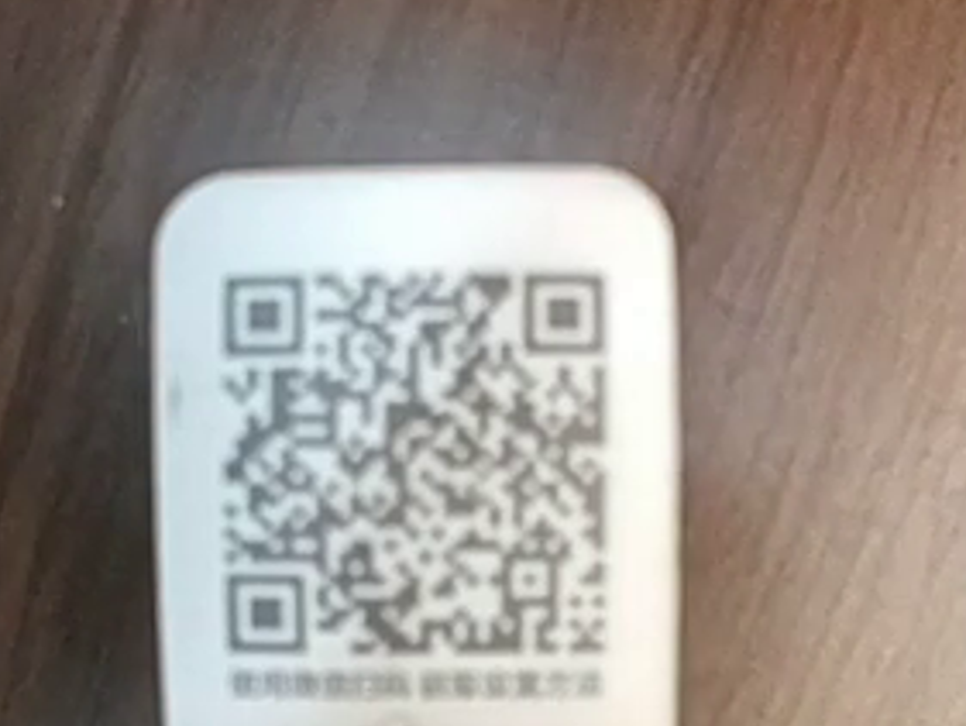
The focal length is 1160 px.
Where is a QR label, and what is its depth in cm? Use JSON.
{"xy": [421, 414], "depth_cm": 7.5}
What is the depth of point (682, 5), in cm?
11.7
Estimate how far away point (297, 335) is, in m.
0.07
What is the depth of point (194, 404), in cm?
7.6
